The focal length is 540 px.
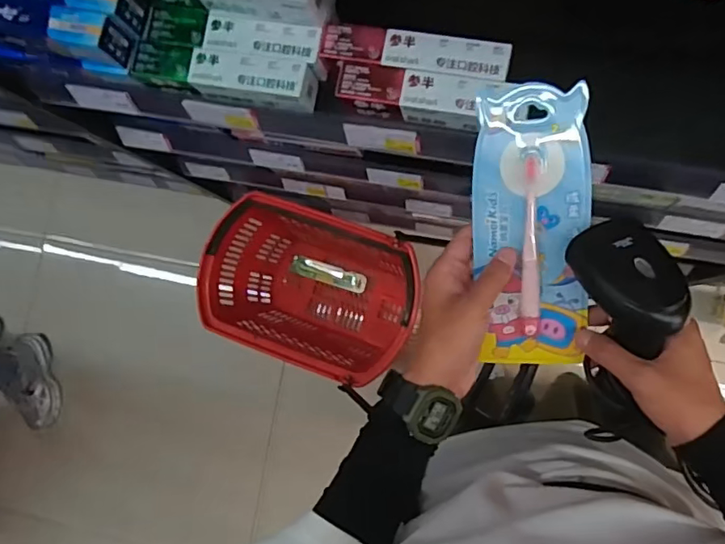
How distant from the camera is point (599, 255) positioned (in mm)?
372

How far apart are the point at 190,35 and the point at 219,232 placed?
0.536 m

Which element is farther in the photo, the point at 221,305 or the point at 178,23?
the point at 221,305

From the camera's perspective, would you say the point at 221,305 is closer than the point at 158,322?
Yes

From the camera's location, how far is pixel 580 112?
0.398m

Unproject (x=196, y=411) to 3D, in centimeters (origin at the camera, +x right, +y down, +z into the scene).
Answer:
(-54.8, 46.6, 183.2)

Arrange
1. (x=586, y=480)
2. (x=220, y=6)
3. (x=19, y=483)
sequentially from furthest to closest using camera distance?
(x=19, y=483), (x=220, y=6), (x=586, y=480)

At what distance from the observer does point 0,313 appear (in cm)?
165.7

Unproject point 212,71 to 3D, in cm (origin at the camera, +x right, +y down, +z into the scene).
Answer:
(-18.2, -24.4, 68.6)

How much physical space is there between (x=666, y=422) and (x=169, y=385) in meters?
1.724

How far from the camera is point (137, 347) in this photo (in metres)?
1.842

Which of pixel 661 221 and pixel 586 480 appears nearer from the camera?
pixel 586 480

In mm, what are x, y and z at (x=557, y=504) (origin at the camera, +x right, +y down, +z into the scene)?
(148, 177, 397)

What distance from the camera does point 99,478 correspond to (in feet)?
5.385

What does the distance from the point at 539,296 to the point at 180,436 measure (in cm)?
163.5

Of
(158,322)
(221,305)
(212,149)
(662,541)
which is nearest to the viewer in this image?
(662,541)

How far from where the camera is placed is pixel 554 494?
418 mm

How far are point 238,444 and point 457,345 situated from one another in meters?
1.618

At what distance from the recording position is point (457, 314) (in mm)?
399

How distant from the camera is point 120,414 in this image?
5.717 feet

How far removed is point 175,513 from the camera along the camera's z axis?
170.2 centimetres

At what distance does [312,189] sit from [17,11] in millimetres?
574

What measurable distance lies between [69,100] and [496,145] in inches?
26.98
